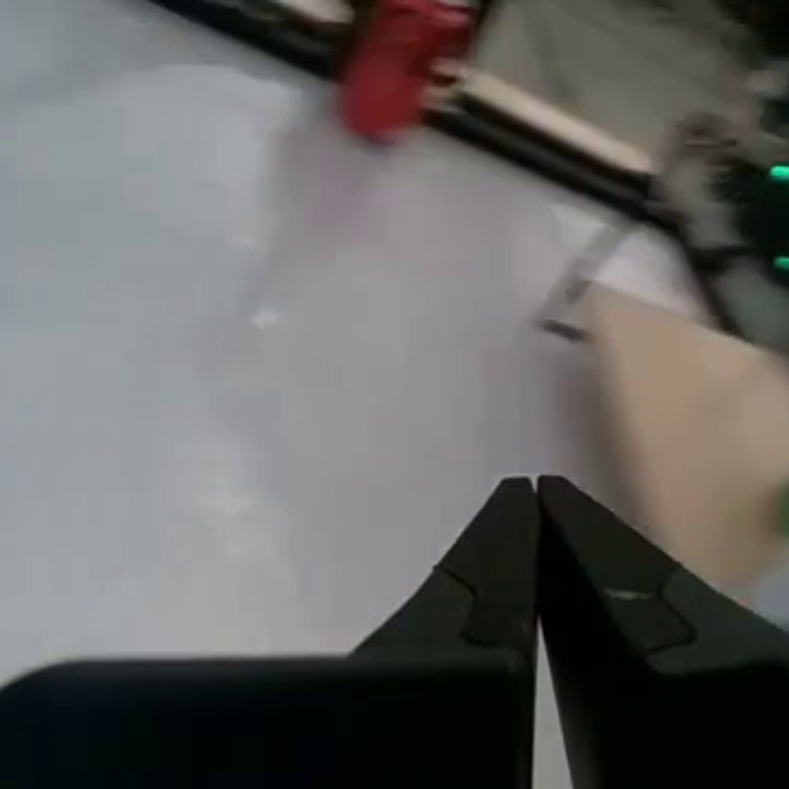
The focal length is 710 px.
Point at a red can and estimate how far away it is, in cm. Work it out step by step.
Pixel: (378, 101)
Edges: (356, 48), (435, 80)
Size in the image = sqrt((435 - 356)^2 + (80 - 48)^2) = 85 px
Physical size ≈ 6.3 cm
Depth = focal length * physical size / size in the image = 710 * 6.3 / 85 = 52.6 cm
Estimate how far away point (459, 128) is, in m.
0.65
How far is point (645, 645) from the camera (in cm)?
6.2
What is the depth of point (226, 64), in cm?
54.0
